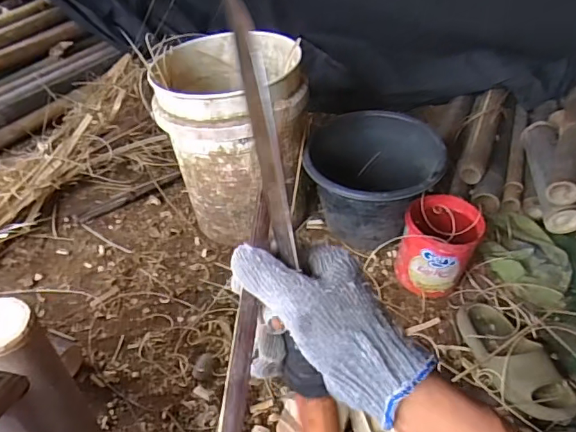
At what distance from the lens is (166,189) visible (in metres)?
1.261

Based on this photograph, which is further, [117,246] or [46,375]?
[117,246]

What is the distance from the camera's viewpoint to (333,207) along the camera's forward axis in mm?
1009

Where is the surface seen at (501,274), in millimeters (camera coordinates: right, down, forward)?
(434, 119, 990)

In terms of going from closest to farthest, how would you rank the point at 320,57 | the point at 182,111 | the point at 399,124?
1. the point at 182,111
2. the point at 399,124
3. the point at 320,57

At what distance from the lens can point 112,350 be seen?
2.924 ft

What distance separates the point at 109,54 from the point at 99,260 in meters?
0.717

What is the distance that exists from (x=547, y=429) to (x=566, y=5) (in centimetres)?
100.6

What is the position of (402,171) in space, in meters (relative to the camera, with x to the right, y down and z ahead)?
(0.256, -0.098, 1.101)

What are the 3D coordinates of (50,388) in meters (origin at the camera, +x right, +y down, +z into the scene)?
(-0.244, 0.178, 0.492)

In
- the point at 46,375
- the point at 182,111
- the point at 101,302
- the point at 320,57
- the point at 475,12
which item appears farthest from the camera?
the point at 320,57

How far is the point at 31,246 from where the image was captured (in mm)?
1102

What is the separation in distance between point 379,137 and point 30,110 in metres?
0.944

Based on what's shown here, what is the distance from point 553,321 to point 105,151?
1085 millimetres

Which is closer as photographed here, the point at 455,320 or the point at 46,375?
the point at 46,375

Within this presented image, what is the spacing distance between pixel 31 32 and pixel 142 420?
1256 millimetres

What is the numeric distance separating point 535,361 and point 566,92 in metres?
0.844

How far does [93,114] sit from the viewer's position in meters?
1.272

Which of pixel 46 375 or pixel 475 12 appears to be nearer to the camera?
pixel 46 375

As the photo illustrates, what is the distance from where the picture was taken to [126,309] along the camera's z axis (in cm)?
96.6

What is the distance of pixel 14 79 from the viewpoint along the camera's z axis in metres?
1.433

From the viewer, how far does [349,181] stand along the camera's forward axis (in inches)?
45.15

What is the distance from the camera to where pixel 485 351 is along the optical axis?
854 mm
